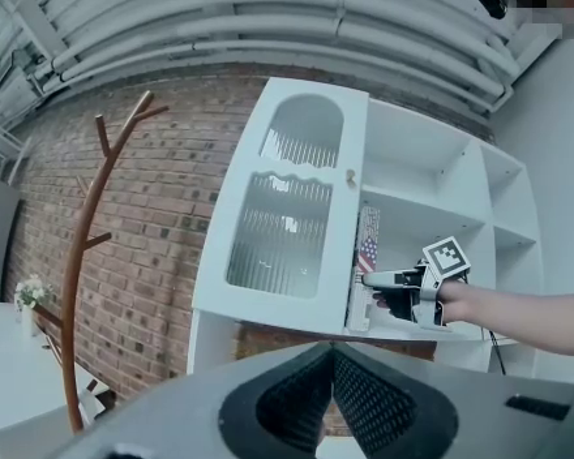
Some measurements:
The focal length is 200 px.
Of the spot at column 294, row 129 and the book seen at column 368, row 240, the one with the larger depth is the spot at column 294, row 129.
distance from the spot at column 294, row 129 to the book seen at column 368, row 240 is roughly 32 centimetres
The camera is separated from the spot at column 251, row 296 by 36 centimetres.
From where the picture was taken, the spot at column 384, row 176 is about 68 centimetres away.
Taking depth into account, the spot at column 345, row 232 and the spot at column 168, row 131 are 104 centimetres apart.
